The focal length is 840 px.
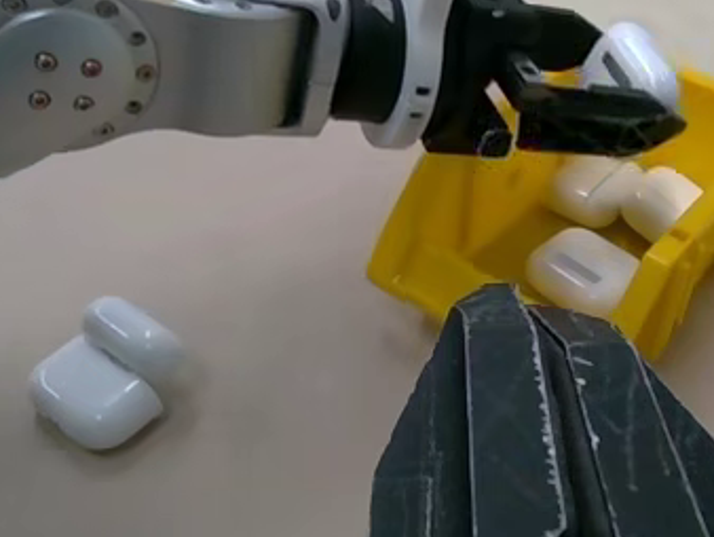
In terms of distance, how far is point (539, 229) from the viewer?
0.403 m

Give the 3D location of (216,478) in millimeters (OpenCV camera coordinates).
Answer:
(-53, 81, 330)

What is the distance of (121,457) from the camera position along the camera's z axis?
339 mm

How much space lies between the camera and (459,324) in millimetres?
81

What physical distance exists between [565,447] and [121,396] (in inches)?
11.58

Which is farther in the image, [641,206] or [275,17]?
[641,206]

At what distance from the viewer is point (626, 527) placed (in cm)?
5.8

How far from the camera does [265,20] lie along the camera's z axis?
266 millimetres

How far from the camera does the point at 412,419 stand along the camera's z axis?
0.240ft

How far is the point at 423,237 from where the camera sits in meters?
0.356

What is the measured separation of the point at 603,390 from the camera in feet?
0.229

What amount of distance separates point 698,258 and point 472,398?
30.5 cm

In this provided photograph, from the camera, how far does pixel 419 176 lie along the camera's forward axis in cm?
34.4

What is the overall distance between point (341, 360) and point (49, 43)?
0.597 ft

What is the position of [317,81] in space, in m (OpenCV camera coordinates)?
(-0.013, -0.063, 0.285)

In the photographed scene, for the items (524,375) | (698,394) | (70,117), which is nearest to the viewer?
(524,375)

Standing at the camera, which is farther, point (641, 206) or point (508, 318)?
point (641, 206)

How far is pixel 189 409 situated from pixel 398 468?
0.298 m

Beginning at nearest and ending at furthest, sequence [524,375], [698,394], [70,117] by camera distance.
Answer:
[524,375], [70,117], [698,394]

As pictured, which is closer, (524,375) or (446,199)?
(524,375)

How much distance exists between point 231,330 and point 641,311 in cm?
18.2

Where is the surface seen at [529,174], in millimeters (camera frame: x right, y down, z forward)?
(83, -45, 394)

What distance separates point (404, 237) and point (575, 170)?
10.8 cm
